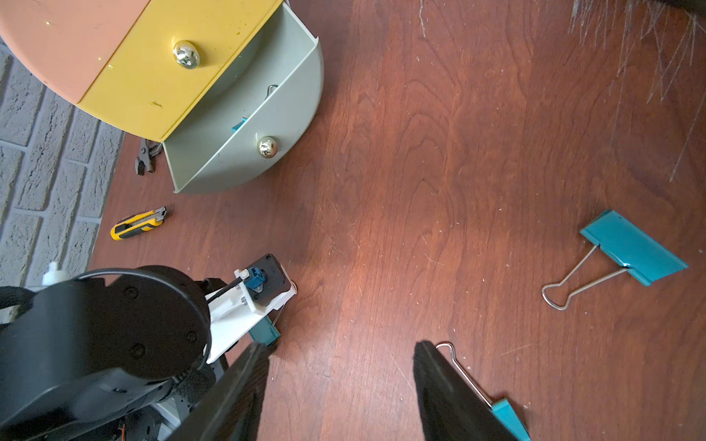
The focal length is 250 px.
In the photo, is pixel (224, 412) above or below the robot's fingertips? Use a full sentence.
In the photo, pixel (224, 412) is below the robot's fingertips.
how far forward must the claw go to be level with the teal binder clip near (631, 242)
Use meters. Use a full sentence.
To be level with the teal binder clip near (631, 242), the gripper must still advance 0.097m.
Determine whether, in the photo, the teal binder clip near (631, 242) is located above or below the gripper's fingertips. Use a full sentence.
In the photo, the teal binder clip near (631, 242) is above the gripper's fingertips.
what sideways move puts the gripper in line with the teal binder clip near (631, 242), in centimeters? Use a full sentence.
I need to move sideways to line up with the teal binder clip near (631, 242), and the move is 21.6cm to the right.
